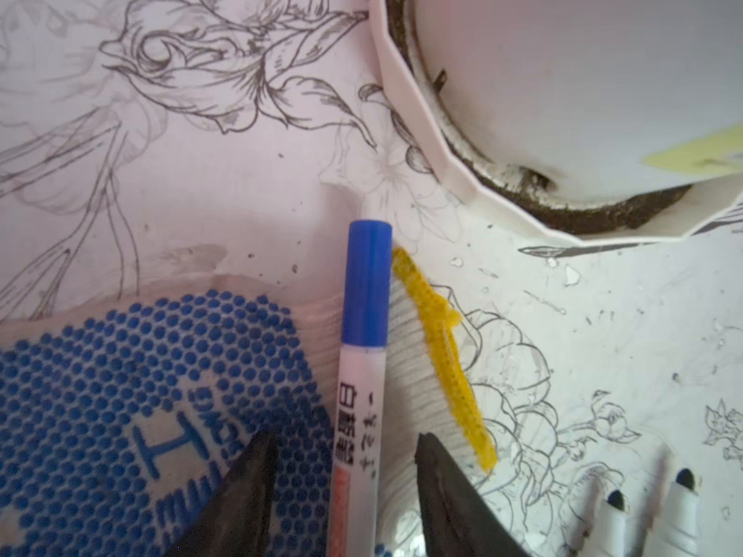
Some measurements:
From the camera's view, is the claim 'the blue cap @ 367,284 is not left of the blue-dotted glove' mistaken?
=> no
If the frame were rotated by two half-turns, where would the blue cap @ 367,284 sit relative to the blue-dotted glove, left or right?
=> right
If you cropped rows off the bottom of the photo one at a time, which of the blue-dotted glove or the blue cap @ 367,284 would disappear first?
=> the blue-dotted glove
